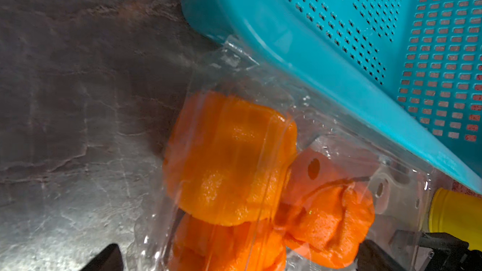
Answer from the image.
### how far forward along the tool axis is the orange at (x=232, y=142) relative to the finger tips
0.035 m

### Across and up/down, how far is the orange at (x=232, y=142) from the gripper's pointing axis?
Left by 0.004 m and up by 0.025 m

